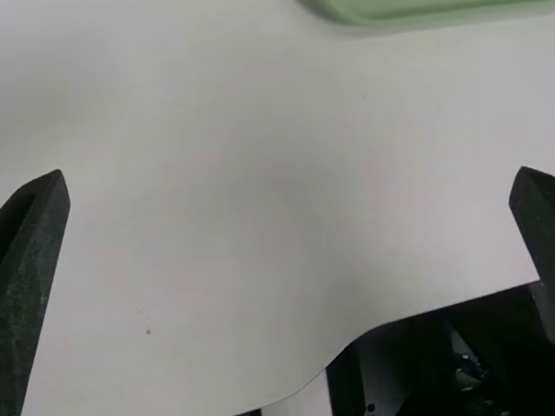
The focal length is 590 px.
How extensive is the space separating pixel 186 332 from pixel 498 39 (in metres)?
0.209

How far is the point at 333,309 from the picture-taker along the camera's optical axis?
0.956ft

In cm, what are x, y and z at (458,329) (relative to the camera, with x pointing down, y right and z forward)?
(8.7, 12.9, 43.2)

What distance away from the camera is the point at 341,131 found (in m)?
0.279

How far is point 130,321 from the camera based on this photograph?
0.258 m

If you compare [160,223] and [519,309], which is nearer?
[160,223]

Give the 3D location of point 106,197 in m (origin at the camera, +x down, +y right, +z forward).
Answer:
(-0.004, -0.073, 0.247)

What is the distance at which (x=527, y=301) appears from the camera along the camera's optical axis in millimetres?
423

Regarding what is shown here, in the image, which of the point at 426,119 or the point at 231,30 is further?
the point at 426,119

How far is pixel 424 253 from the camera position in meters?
0.304

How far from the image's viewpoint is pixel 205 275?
0.875ft

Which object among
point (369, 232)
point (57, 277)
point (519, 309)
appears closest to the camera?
point (57, 277)

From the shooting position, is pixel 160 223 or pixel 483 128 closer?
pixel 160 223

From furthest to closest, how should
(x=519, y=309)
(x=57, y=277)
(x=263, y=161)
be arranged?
(x=519, y=309)
(x=263, y=161)
(x=57, y=277)

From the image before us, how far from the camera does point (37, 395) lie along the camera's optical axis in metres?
0.249

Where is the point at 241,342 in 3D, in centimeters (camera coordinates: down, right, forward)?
(6.3, -1.8, 27.8)

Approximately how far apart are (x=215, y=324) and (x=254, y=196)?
0.062 meters

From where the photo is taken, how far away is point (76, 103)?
237 millimetres

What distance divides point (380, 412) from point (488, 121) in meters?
0.240

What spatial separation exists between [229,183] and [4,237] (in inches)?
6.69

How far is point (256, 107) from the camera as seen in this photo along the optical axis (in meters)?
0.263

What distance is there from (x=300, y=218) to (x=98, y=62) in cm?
11.3
